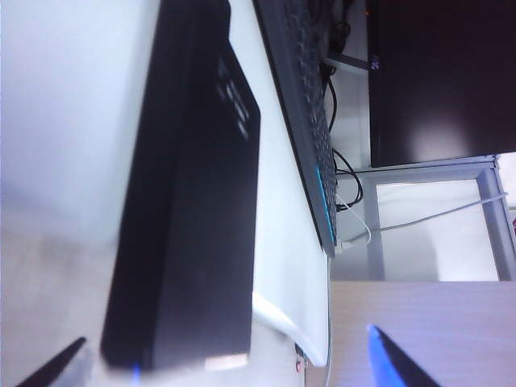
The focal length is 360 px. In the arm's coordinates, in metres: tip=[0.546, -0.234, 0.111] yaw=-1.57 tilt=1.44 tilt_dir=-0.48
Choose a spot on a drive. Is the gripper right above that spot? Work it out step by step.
Drive: pixel (189, 210)
Spot straight below the gripper: (187, 342)
Error right in the image ≈ -0.012 m
Error up in the image ≈ 0.033 m
Image right, in the arm's axes = (cos(yaw), sin(yaw)) = (cos(-1.57), sin(-1.57)) = (0.001, -1.000)
Image up, in the arm's axes = (-sin(yaw), cos(yaw)) = (1.000, 0.001)
Move = error right × image right + error up × image up = -0.012 × (0.001, -1.000) + 0.033 × (1.000, 0.001) = (0.033, 0.012) m
Target = tip + move = (0.546, -0.234) + (0.033, 0.012) = (0.579, -0.222) m
Distance to move = √(0.033² + 0.012²) = 0.035 m
Lined up (within 0.02 m)? 0.035 ≥ 0.02, so no
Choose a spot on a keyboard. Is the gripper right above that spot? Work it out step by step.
Keyboard: pixel (307, 113)
Spot straight below the gripper: (187, 342)
Error right in the image ≈ 0.149 m
Error up in the image ≈ 0.224 m
Image right, in the arm's axes = (cos(yaw), sin(yaw)) = (cos(-1.57), sin(-1.57)) = (0.001, -1.000)
Image up, in the arm's axes = (-sin(yaw), cos(yaw)) = (1.000, 0.001)
Move = error right × image right + error up × image up = 0.149 × (0.001, -1.000) + 0.224 × (1.000, 0.001) = (0.224, -0.149) m
Target = tip + move = (0.546, -0.234) + (0.224, -0.149) = (0.770, -0.383) m
Distance to move = √(0.224² + (-0.149)²) = 0.269 m
Lined up (within 0.02 m)? 0.269 ≥ 0.02, so no
